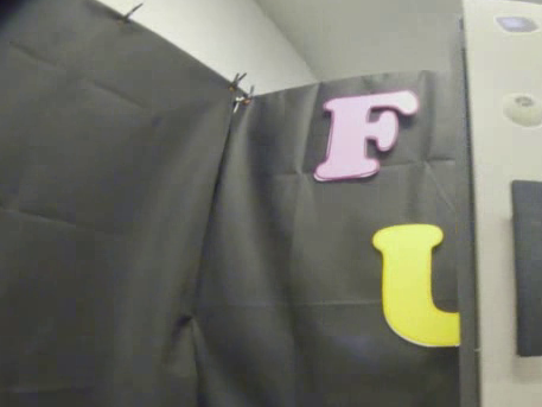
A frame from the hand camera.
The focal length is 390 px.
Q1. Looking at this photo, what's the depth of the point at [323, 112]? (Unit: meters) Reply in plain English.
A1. I'd estimate 1.25 metres.

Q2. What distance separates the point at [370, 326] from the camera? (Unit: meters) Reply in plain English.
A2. Maybe 0.85 metres.

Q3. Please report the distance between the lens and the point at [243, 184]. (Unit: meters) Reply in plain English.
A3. It's roughly 1.23 metres from the lens.

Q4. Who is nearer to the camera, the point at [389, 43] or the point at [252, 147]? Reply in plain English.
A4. The point at [252, 147] sits closer.

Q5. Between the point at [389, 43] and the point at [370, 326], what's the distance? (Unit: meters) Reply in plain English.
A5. Around 2.35 metres.

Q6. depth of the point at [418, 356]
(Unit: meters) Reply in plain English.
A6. I'd estimate 0.77 metres.

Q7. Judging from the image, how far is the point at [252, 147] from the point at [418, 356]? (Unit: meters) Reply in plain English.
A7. Straight line: 0.91 metres.

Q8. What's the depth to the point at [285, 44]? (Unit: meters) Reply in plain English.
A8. Somewhere near 2.56 metres.

